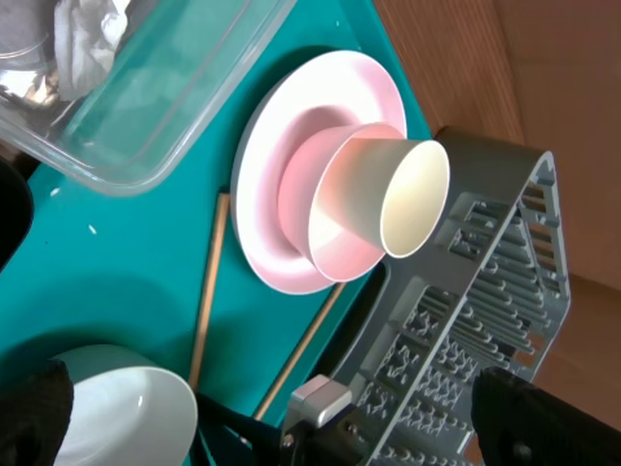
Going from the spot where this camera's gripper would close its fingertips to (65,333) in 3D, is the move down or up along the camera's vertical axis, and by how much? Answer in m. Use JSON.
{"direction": "down", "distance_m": 0.024}

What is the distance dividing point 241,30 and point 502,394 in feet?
0.44

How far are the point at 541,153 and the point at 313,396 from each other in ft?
1.06

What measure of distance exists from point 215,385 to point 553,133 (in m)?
0.54

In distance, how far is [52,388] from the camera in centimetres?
8.3

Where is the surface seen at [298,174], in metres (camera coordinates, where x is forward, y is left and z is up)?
(0.286, 0.009, 0.040)

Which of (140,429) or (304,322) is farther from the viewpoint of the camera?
(304,322)

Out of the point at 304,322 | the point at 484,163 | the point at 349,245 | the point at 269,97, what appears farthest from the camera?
the point at 484,163

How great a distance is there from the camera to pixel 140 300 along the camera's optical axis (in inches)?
10.21

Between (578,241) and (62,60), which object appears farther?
(578,241)

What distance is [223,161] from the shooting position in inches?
10.71

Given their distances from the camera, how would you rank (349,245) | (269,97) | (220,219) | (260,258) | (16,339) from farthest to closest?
(349,245), (260,258), (220,219), (269,97), (16,339)

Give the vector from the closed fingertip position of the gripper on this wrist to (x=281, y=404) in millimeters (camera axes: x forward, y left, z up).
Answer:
(305, 19, -130)

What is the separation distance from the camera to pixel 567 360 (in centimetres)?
108.1

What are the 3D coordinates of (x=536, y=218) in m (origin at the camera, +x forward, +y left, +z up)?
(0.532, -0.272, 0.018)

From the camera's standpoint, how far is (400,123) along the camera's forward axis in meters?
0.36

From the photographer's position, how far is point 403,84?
36.6cm

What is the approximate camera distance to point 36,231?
0.20 metres

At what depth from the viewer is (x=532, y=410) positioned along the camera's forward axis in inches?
3.06

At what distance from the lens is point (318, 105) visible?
311 mm

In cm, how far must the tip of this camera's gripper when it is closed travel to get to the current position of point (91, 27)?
15.6

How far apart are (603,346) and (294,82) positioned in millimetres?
1115

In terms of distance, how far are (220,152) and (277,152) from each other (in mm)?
44

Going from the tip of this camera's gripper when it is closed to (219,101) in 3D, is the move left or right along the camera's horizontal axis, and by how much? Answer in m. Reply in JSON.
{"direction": "left", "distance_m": 0.022}

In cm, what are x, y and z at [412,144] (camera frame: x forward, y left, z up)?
(26.2, -6.1, 5.4)

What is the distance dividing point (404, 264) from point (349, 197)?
0.17 metres

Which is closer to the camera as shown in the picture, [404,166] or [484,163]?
[404,166]
